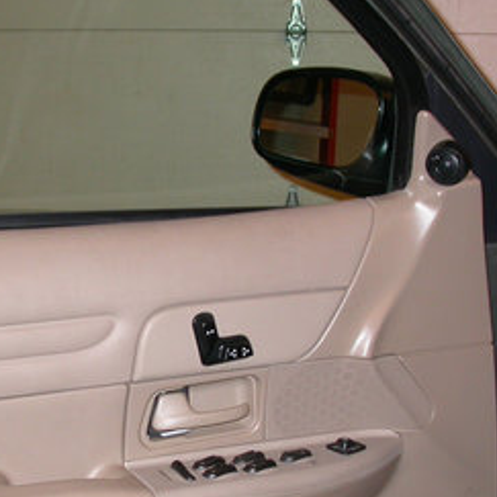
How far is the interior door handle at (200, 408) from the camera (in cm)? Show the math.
Edges: (148, 417), (254, 396)
True size ≈ 13.4 cm
Size in the image = √((254 - 148)² + (417 - 396)²) = 108 px
Focal length ≈ 1270 px
Distance = focal length × true size / size in the image = 1270 × 13.4 / 108 = 157.6 cm
